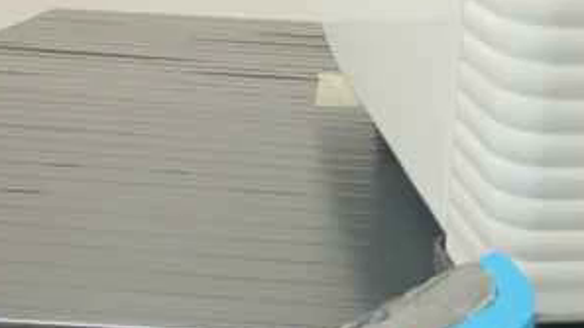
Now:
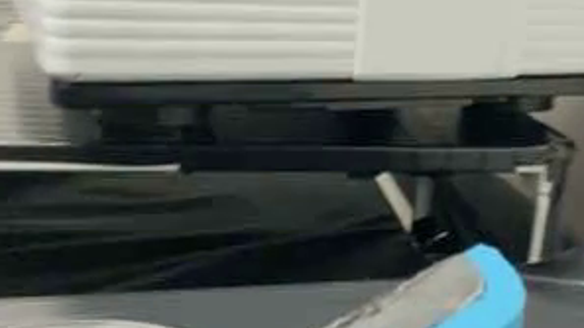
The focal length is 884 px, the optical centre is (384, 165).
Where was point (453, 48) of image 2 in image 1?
out of view
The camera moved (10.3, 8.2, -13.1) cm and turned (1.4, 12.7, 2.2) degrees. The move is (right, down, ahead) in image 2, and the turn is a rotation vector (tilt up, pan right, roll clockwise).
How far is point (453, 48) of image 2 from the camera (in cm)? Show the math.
Match in image 1: out of view, so can't triangulate
Depth by eye ≈ 34.7 cm
